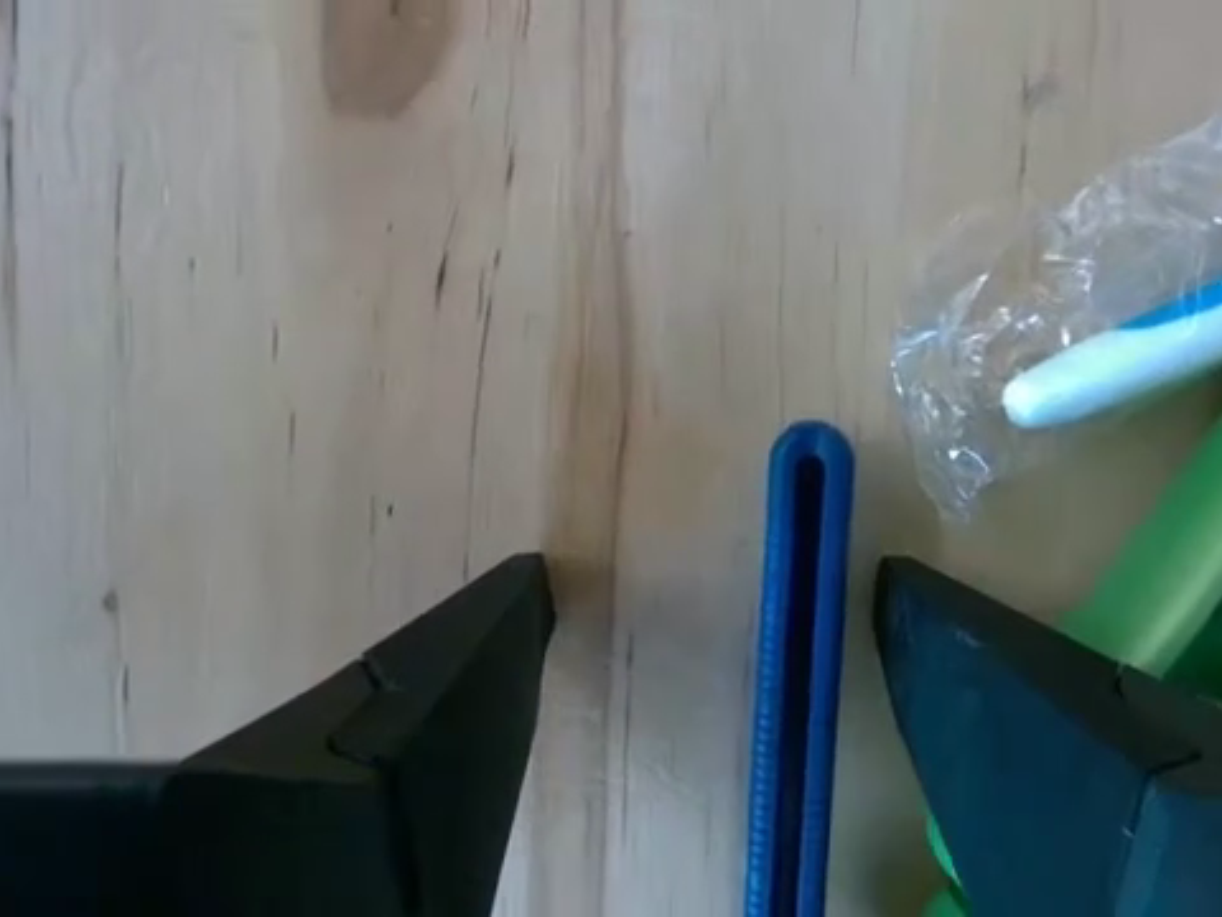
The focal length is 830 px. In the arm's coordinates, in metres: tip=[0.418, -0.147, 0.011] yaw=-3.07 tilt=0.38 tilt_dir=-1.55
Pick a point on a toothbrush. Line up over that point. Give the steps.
Toothbrush: at (1218, 322)
Going straight down, the gripper lands at: (708, 610)
Gap right in the picture ≈ 0.057 m
Gap up in the picture ≈ 0.035 m
Picture right, in the arm's axes = (cos(yaw), sin(yaw)) = (cos(-3.07), sin(-3.07)) = (-0.997, -0.072)
Picture up, in the arm's axes = (-sin(yaw), cos(yaw)) = (0.072, -0.997)
Move = gap right × picture right + gap up × picture up = 0.057 × (-0.997, -0.072) + 0.035 × (0.072, -0.997) = (-0.054, -0.039) m
New position = tip + move = (0.418, -0.147) + (-0.054, -0.039) = (0.364, -0.186) m
Distance to move = √((-0.054)² + (-0.039)²) = 0.067 m
Already lined up (within 0.02 m)? 0.067 ≥ 0.02, so no
